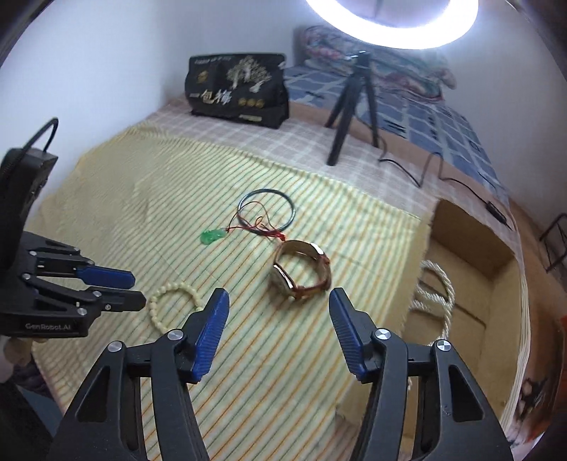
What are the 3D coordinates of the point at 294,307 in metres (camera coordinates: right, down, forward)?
(0.014, 0.067, 0.197)

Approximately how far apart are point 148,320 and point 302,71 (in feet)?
3.532

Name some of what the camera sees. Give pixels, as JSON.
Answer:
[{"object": "cardboard box", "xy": [471, 284]}]

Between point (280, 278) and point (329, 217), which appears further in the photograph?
point (329, 217)

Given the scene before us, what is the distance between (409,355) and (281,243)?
18.5 centimetres

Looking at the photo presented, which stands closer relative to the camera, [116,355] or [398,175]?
[116,355]

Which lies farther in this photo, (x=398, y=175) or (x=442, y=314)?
(x=398, y=175)

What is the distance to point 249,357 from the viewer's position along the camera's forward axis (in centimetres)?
16.8

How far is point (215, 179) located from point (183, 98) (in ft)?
1.327

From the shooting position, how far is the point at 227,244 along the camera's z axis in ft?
0.766

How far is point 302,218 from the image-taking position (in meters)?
0.257

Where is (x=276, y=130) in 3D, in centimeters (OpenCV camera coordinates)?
(-0.4, -20.2, 38.4)

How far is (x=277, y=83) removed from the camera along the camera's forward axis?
1.063 feet

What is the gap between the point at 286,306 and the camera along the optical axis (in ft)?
0.647

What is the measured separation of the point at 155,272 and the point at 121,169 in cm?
23.9

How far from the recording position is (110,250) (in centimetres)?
22.0

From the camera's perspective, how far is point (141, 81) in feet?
1.191

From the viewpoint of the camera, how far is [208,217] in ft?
0.836
